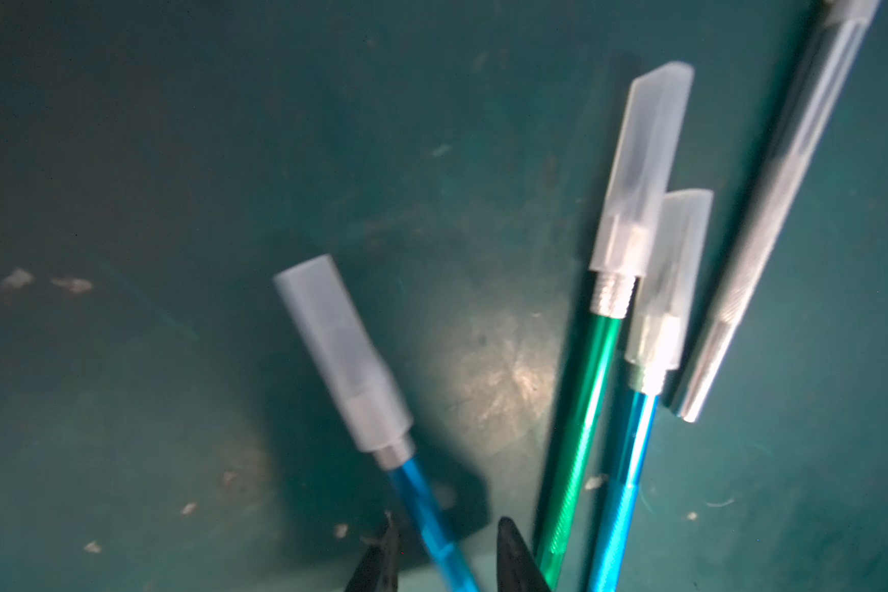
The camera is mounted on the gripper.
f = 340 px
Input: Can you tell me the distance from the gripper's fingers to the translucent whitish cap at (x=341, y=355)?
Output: 5.3 centimeters
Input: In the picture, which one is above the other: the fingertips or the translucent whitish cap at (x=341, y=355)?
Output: the translucent whitish cap at (x=341, y=355)
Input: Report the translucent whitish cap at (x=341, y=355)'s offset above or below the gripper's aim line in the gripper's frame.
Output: up: 4.6 centimeters
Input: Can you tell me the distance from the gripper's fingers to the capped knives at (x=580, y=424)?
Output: 4.4 centimeters
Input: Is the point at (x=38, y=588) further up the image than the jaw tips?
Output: no
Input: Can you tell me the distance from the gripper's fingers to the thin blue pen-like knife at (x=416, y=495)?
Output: 1.3 centimeters
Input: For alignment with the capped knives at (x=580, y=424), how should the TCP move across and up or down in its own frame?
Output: right: 3.6 centimeters; up: 2.4 centimeters
